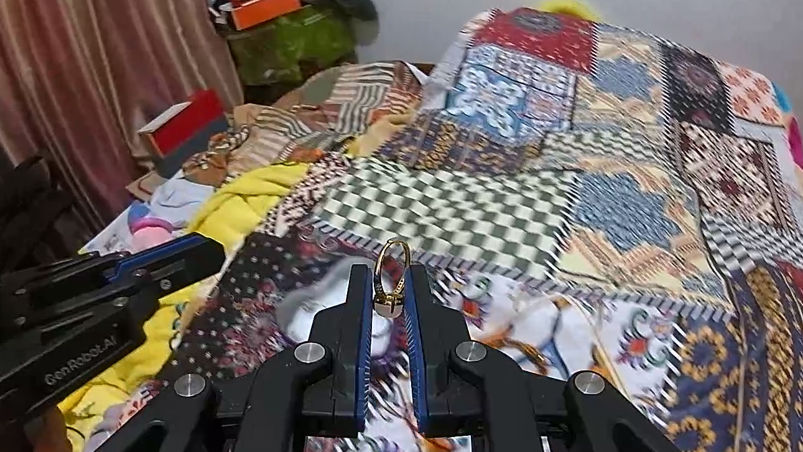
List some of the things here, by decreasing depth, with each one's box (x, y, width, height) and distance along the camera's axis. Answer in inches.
1. green bag: [227, 5, 128, 81]; 60.2 in
2. red box: [139, 89, 85, 68]; 43.0 in

